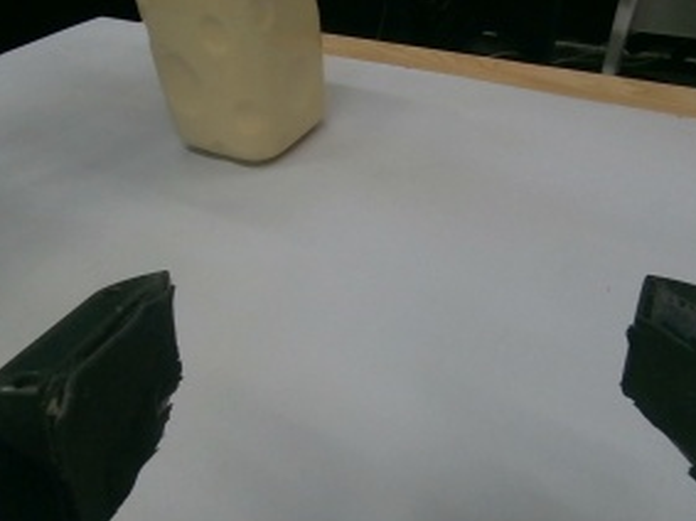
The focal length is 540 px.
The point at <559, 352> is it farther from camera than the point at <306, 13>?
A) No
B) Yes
A)
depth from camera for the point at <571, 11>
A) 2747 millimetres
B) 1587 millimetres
B)
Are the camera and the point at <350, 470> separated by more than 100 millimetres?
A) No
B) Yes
B)
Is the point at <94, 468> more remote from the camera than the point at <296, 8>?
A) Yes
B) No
B)
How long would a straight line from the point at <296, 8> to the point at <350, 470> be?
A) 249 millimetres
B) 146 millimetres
A)
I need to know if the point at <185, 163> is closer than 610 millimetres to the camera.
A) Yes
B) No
A)
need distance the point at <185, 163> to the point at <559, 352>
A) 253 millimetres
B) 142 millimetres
A)
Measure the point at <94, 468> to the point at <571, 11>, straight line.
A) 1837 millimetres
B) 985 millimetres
A)
